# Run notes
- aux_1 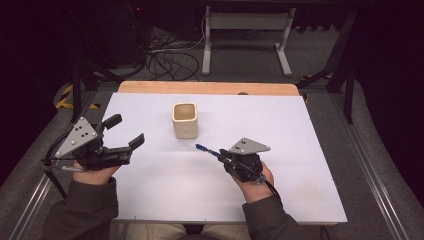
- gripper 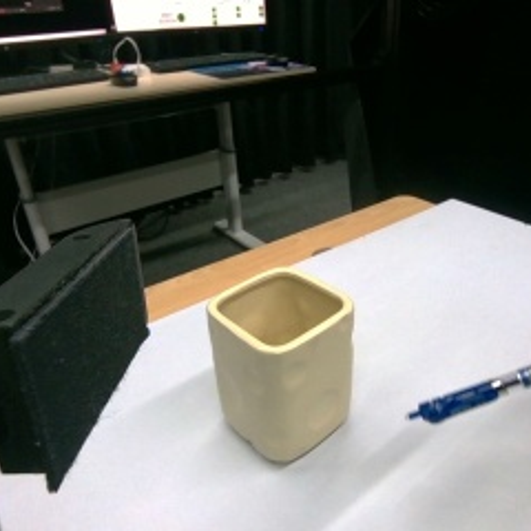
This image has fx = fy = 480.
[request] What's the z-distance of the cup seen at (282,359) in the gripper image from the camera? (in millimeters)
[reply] 286 millimeters
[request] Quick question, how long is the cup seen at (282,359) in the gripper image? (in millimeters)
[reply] 138 millimeters
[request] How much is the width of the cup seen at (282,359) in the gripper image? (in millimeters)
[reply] 95 millimeters
